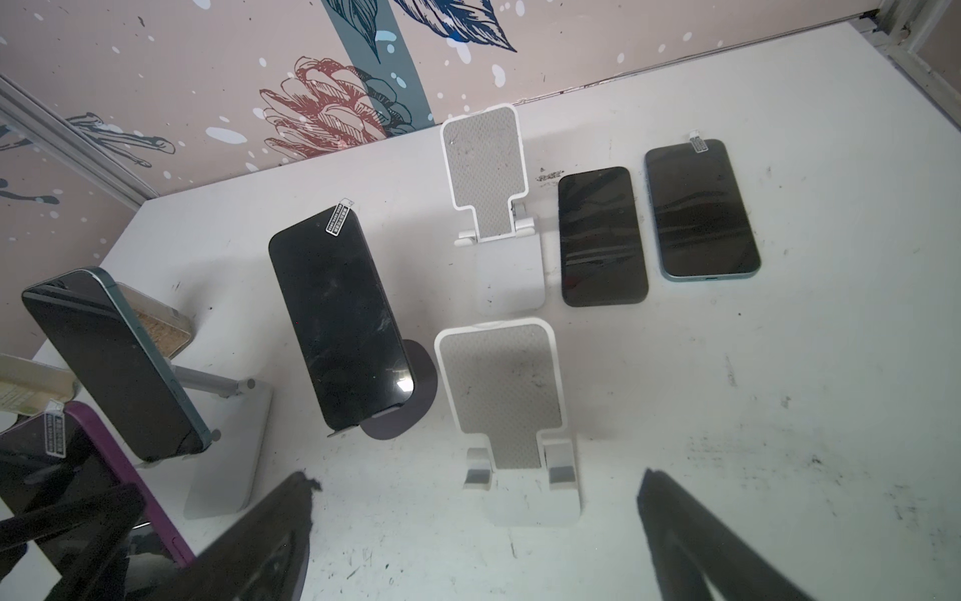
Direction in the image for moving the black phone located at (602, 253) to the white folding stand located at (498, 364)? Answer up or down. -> down
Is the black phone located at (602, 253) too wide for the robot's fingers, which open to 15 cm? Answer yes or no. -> no
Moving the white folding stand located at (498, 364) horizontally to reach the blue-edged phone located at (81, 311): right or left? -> left
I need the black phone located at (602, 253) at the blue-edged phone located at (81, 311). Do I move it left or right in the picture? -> left
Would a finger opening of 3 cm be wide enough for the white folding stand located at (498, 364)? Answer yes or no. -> no
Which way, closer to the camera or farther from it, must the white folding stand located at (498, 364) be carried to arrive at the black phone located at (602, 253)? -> farther
